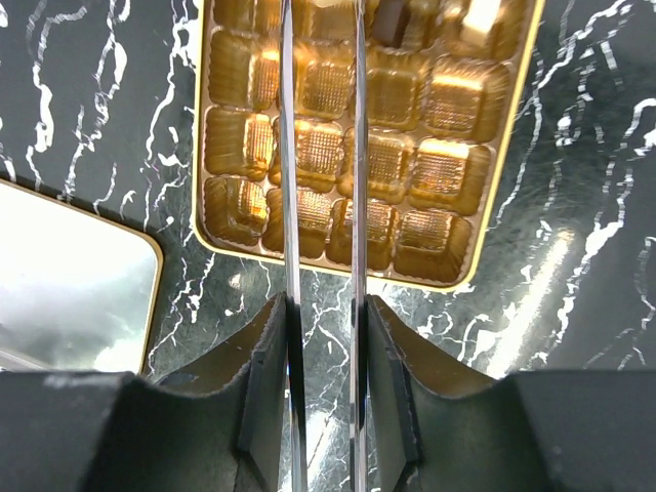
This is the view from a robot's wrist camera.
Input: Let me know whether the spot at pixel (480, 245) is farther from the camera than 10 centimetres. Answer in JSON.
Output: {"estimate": true}
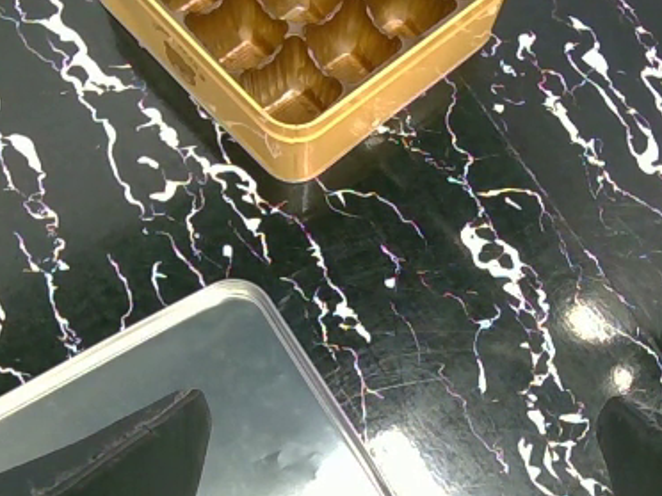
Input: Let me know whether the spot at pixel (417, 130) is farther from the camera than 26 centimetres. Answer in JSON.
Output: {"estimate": true}
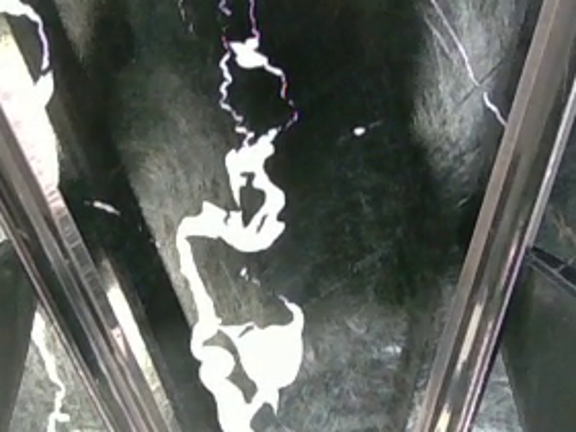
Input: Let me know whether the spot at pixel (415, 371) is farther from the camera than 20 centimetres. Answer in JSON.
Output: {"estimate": false}
